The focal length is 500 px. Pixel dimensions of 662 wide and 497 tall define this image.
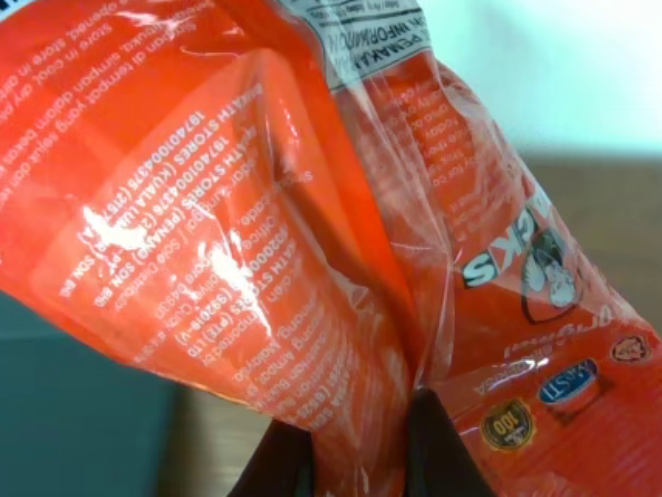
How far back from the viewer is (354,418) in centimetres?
8.0

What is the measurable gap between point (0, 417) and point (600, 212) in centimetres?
51.1

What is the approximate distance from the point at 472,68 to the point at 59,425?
39.8cm

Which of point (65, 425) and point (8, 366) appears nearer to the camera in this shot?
point (65, 425)

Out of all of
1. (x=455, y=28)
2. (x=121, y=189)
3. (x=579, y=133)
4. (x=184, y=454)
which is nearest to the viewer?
(x=121, y=189)

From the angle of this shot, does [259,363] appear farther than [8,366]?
No

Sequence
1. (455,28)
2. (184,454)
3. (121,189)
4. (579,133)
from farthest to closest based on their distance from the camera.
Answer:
1. (579,133)
2. (184,454)
3. (455,28)
4. (121,189)

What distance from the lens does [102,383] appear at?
1.260 ft

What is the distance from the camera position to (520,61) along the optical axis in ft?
1.212

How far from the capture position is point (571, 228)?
440 mm

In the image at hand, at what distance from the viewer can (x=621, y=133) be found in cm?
44.7

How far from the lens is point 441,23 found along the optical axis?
0.342 m

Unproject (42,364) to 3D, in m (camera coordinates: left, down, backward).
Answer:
(0.222, 0.090, -0.394)

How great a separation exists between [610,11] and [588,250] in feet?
0.645

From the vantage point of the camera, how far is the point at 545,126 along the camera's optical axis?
43.9 cm

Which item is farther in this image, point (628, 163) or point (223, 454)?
point (628, 163)

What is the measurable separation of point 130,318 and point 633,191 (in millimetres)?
493

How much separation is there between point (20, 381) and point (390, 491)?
0.406 metres

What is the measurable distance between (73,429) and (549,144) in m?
0.457

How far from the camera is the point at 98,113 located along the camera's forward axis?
0.070 meters

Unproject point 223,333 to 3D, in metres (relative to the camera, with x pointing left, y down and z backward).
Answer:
(0.016, 0.012, -0.074)

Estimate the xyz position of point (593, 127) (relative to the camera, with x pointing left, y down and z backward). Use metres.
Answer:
(-0.236, -0.109, -0.440)

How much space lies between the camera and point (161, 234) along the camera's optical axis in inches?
2.81
